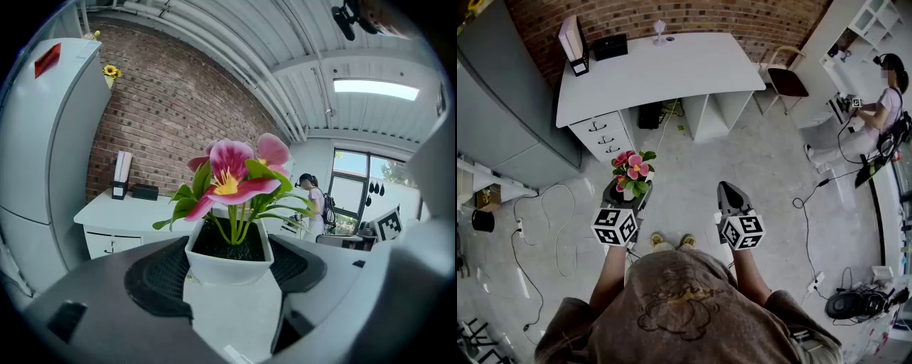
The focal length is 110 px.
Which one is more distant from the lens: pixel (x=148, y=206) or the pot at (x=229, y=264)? pixel (x=148, y=206)
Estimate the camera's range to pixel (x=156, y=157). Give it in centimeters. 87.1
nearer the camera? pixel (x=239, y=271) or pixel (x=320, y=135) pixel (x=239, y=271)
